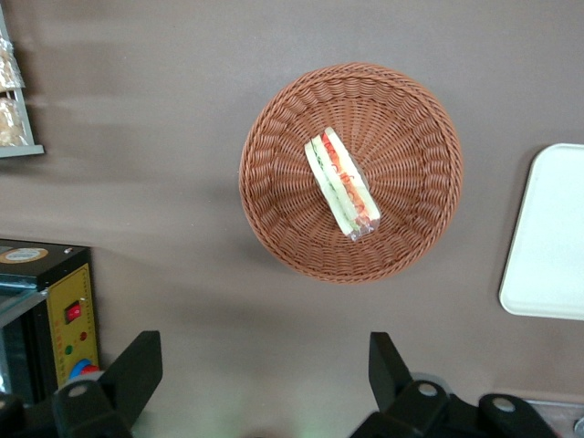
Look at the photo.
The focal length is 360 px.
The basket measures 28.7 cm across.
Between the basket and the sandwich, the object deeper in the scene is the basket.
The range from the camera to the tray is 53.2 cm.
